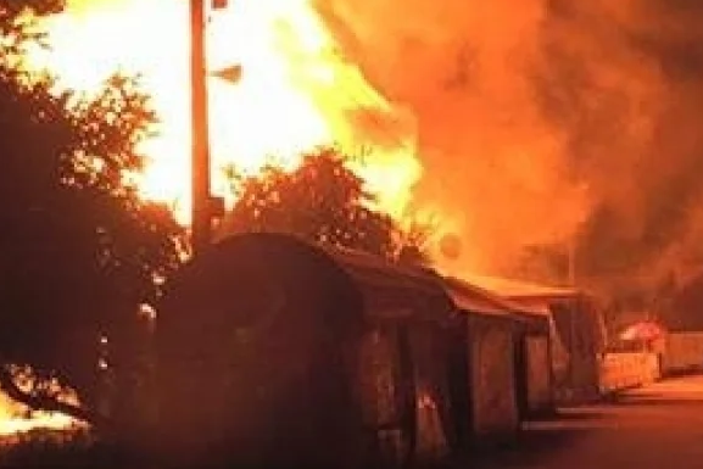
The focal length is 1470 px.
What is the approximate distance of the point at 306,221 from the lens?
36498 mm

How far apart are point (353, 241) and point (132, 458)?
1309 centimetres

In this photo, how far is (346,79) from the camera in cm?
4525

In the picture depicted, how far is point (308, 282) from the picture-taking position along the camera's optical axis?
18.7 metres

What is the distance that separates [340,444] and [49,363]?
4.73 metres

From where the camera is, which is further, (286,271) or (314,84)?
(314,84)

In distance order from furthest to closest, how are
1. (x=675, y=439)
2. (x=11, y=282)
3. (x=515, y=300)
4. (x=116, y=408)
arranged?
(x=515, y=300), (x=675, y=439), (x=116, y=408), (x=11, y=282)

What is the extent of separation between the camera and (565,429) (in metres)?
34.5

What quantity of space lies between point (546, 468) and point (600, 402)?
25.9 meters

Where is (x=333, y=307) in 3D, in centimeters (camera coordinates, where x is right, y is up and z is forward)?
(-24, -93, 1876)

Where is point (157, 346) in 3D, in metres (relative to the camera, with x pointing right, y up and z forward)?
(-2.48, -1.44, 18.67)

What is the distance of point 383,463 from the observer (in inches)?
771

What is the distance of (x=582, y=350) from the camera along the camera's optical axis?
166 ft

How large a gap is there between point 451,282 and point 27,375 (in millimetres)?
11767

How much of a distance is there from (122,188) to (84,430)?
10527 mm

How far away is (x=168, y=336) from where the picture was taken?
61.1ft

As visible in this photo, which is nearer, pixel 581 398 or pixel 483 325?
pixel 483 325

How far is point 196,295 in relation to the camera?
61.4ft

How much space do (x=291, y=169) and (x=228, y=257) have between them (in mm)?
18958

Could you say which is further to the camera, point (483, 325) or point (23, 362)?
point (483, 325)

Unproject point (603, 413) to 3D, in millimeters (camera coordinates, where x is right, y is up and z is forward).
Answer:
(6944, -4959, 41565)

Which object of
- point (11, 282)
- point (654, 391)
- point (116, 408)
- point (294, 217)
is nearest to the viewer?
point (11, 282)

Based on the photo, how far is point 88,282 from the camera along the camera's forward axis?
64.2ft
